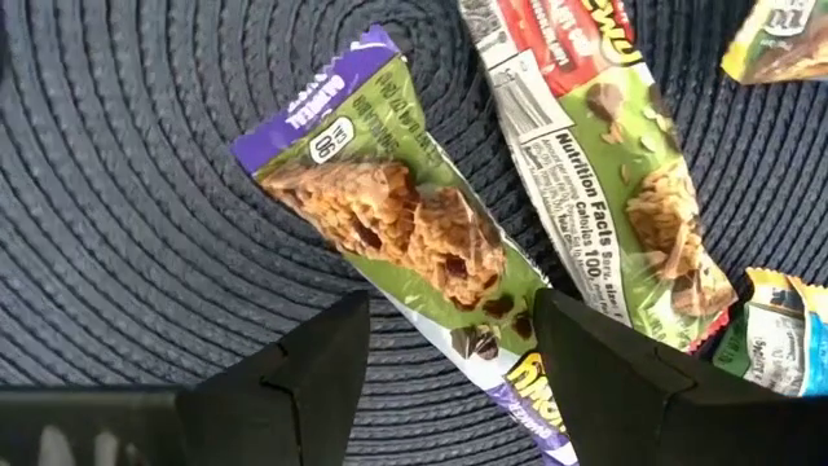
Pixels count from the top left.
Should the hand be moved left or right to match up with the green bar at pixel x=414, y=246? That's left.
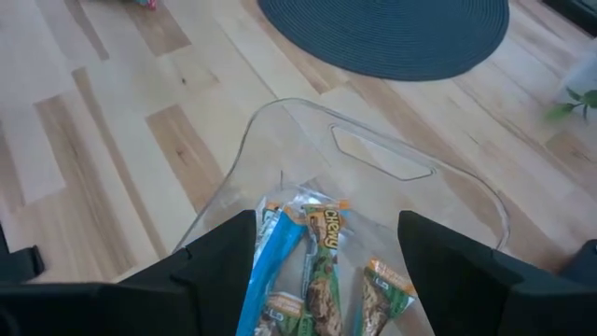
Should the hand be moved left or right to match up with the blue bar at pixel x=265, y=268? That's left.
